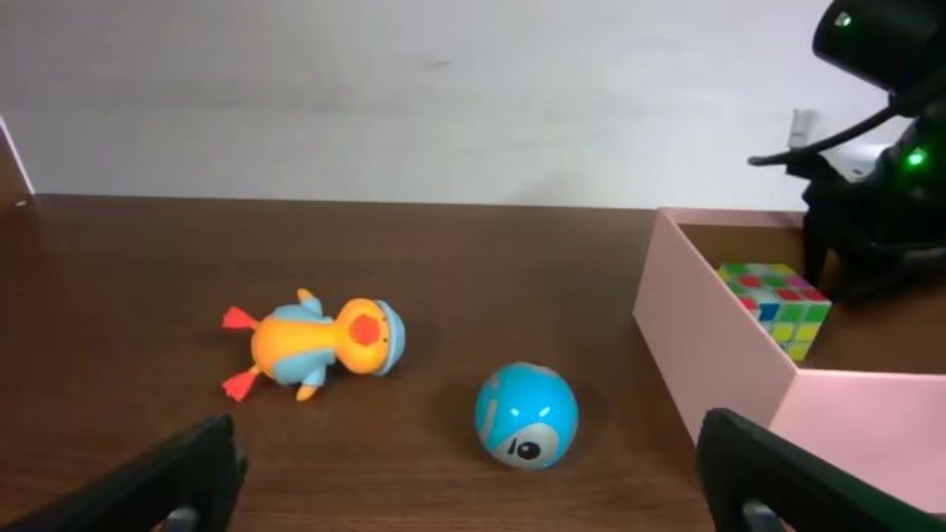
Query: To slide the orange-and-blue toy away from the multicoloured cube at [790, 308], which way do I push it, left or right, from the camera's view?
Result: left
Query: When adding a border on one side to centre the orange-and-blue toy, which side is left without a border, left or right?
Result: right
